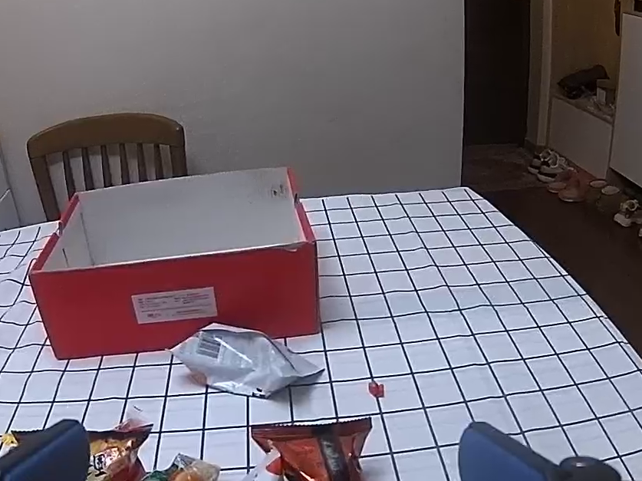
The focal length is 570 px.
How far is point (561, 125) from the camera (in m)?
2.853
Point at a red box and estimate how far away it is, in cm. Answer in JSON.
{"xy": [180, 270], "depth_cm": 52.1}
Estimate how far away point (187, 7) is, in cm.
128.0
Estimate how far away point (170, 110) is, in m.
1.414
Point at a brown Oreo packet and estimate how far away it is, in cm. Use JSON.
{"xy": [321, 457], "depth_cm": 36.9}
